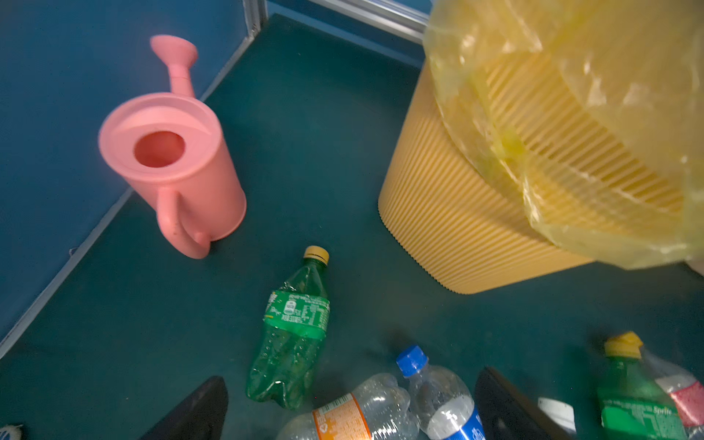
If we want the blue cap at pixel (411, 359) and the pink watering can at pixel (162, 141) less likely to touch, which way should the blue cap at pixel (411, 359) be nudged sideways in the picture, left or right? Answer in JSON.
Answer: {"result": "right"}
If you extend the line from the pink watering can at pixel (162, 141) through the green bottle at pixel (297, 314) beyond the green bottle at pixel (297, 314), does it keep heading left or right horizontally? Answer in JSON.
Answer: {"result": "right"}
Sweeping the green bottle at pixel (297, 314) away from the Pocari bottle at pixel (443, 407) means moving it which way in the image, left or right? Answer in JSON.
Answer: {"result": "left"}
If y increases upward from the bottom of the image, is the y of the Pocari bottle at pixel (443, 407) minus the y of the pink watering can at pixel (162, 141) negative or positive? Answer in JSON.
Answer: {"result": "negative"}
